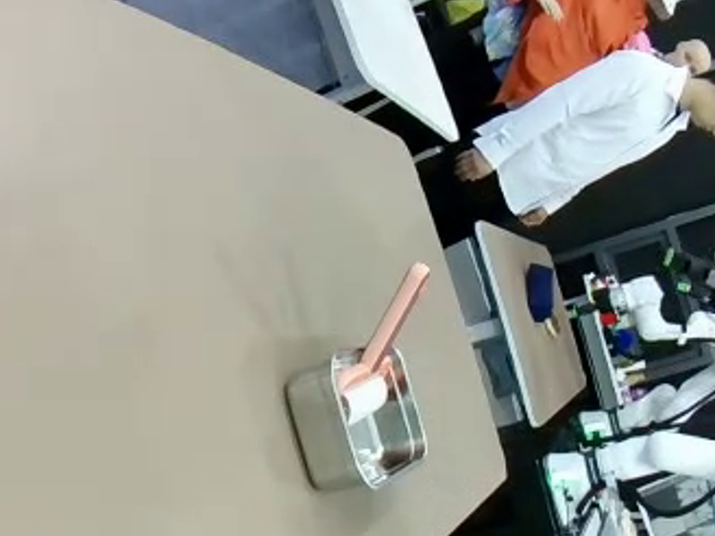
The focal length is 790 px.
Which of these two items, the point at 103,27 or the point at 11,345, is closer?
the point at 11,345

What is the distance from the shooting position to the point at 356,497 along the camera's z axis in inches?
29.63

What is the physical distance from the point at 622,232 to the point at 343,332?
154.51 inches

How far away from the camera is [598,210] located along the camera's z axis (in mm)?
4489

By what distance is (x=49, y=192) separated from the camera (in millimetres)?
504

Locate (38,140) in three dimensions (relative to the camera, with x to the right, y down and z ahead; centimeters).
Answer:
(-21.6, -9.2, 51.0)

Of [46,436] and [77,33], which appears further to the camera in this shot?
[77,33]

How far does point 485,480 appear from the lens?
114.4cm

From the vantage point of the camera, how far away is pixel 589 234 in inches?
178.16

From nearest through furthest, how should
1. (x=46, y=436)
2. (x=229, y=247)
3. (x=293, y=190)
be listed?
(x=46, y=436) < (x=229, y=247) < (x=293, y=190)

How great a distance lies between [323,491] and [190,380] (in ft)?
0.607

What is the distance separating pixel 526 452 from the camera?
6.862 ft

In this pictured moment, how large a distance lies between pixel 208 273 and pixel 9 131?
219 millimetres

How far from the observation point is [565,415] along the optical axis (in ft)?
8.703

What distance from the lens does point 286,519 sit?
627 millimetres

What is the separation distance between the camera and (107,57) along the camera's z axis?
0.625 m

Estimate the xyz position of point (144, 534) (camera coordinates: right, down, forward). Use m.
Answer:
(-0.134, 0.169, 0.471)

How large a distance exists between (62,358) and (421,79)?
1.373 meters

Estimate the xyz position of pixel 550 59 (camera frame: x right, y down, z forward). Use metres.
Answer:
(0.729, -0.789, 2.868)

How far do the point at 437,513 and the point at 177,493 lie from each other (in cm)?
49.4

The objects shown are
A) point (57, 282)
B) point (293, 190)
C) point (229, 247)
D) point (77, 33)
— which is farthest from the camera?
point (293, 190)

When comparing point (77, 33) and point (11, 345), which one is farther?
point (77, 33)

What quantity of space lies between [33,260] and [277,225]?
13.83 inches
